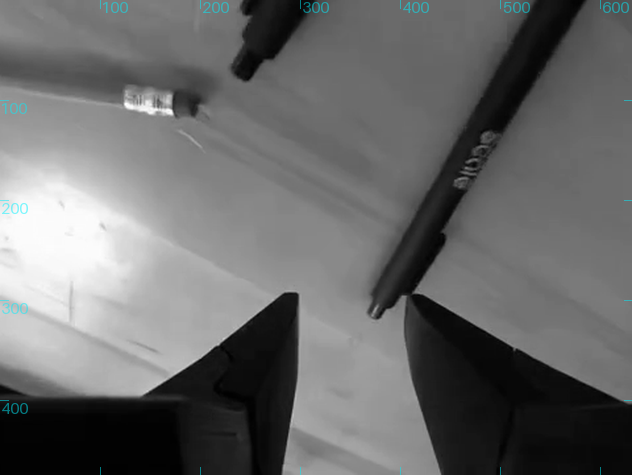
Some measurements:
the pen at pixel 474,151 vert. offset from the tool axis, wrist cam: Up 0.04 m.
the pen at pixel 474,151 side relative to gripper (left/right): Right.
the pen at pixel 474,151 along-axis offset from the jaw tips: 0.03 m.
